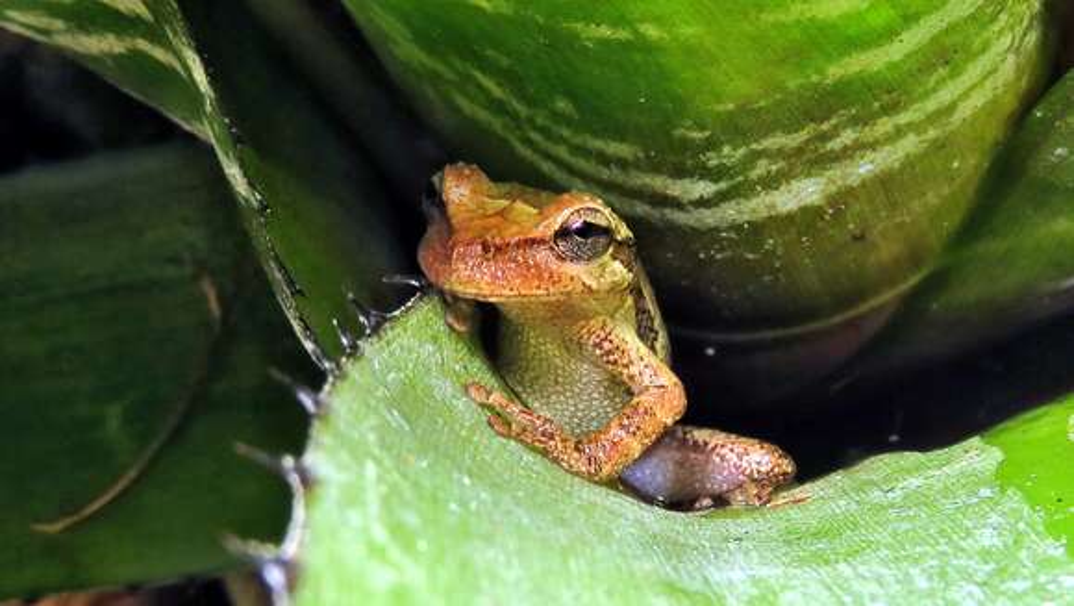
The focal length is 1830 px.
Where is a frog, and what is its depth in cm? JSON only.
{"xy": [578, 341], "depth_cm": 12.7}
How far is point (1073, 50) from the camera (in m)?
0.11
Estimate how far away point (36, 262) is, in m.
0.11
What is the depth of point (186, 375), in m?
0.11
